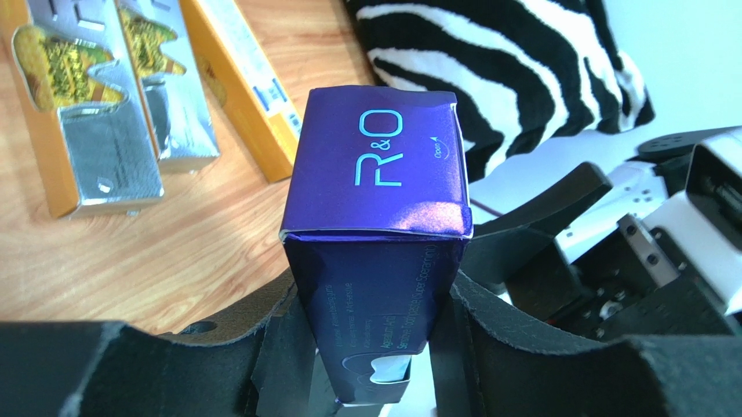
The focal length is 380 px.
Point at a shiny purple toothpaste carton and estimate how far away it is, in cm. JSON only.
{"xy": [377, 227], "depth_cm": 8.1}
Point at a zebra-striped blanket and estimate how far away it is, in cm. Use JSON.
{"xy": [545, 81], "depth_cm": 51.4}
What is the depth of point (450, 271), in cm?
9.2
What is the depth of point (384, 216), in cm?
8.2
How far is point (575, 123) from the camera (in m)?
0.576
